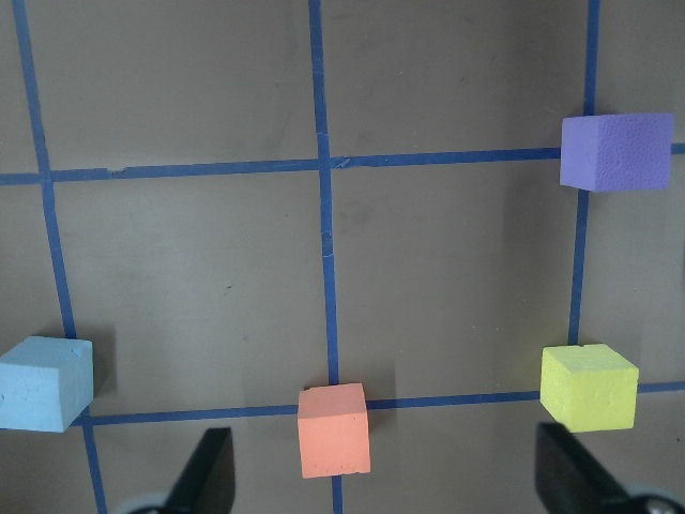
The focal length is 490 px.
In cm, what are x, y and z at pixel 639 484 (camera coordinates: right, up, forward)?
(31.1, -24.7, 52.5)

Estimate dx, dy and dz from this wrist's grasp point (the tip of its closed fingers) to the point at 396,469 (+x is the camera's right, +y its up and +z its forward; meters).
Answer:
(0.038, -0.162, 0.349)

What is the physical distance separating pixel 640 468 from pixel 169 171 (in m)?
0.561

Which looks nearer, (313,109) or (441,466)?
(313,109)

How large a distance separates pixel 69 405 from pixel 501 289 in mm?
402

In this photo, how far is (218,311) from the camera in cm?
46.4

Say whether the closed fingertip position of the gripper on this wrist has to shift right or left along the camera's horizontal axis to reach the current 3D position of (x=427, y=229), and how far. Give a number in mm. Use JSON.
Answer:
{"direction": "right", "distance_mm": 61}

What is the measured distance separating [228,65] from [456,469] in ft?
1.468

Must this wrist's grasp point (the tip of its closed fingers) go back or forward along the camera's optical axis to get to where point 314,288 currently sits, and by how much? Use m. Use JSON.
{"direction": "forward", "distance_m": 0.303}

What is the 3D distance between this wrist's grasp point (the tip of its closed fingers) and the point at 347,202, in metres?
0.306

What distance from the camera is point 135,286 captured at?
45.7cm

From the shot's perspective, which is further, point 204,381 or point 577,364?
point 204,381

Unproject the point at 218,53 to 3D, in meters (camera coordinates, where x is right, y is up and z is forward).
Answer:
(-0.109, 0.168, 0.415)

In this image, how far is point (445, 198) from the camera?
449 mm

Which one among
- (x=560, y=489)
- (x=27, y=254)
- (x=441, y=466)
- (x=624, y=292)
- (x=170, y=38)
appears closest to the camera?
(x=560, y=489)

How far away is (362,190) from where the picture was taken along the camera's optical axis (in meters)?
0.445

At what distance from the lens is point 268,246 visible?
45.3 centimetres

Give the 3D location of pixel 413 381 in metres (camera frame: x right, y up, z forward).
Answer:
(0.064, -0.126, 0.488)

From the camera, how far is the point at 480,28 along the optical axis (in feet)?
1.372

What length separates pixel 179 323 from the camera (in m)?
0.466

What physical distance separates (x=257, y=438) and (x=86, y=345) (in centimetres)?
18.5

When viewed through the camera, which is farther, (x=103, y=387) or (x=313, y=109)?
(x=103, y=387)

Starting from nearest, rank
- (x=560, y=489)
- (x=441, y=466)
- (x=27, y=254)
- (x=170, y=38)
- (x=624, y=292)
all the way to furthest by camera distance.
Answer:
1. (x=560, y=489)
2. (x=170, y=38)
3. (x=27, y=254)
4. (x=624, y=292)
5. (x=441, y=466)

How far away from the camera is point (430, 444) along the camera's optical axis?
1.654ft

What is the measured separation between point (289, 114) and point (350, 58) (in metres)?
0.070

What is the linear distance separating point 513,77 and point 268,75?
0.211 metres

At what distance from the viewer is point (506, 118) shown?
1.429ft
